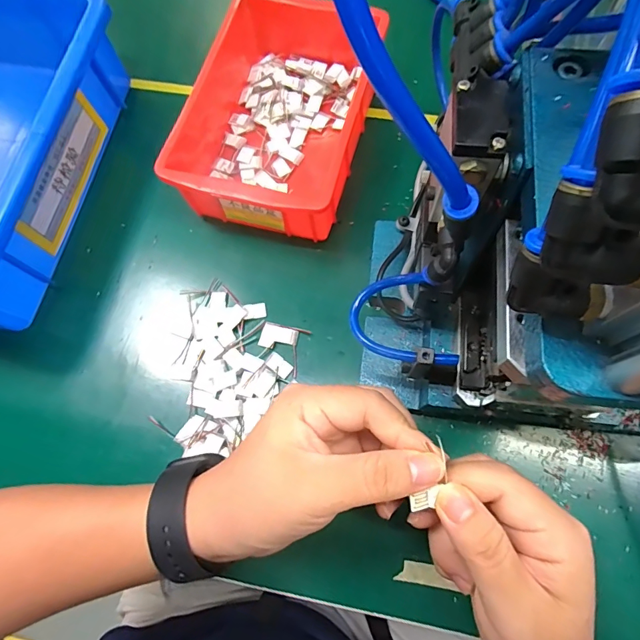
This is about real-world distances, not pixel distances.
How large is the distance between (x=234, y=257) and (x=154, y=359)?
104mm

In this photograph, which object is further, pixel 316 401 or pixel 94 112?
pixel 94 112

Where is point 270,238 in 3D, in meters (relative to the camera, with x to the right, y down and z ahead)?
(-0.042, -0.070, 0.357)

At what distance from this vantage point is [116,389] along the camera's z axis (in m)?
0.322

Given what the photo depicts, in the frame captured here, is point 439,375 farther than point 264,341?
No

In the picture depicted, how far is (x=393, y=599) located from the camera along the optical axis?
262 mm

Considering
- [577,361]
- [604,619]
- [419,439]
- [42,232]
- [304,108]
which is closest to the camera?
[577,361]

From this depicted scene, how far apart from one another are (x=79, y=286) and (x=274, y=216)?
0.174 metres

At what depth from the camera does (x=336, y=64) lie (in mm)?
391

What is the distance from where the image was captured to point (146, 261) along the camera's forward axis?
357 mm

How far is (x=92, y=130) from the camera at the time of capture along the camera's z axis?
0.372 m

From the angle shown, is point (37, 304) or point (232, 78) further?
point (232, 78)

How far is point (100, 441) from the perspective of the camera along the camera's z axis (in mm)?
310

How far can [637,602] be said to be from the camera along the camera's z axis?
0.247 meters

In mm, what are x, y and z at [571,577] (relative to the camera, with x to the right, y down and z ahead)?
(115, 118, 179)

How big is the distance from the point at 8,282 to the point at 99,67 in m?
0.196

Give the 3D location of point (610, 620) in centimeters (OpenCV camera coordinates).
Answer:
(18.2, 18.8, 24.4)

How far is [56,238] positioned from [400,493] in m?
0.337

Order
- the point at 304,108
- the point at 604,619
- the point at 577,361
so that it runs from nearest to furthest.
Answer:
the point at 577,361 < the point at 604,619 < the point at 304,108

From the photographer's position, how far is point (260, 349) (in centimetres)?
32.2

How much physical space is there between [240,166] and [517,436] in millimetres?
312

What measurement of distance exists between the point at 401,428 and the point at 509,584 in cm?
8.1

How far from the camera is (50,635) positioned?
918mm
